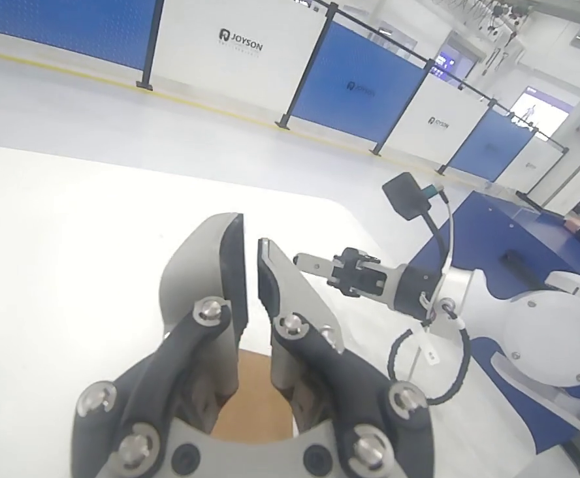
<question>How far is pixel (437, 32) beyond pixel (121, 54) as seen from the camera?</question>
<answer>2.84 meters.</answer>
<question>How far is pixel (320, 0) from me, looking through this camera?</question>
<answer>2.71 meters.</answer>
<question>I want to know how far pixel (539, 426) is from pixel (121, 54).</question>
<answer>3.18 meters.</answer>
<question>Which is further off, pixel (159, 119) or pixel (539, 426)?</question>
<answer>Pixel (159, 119).</answer>
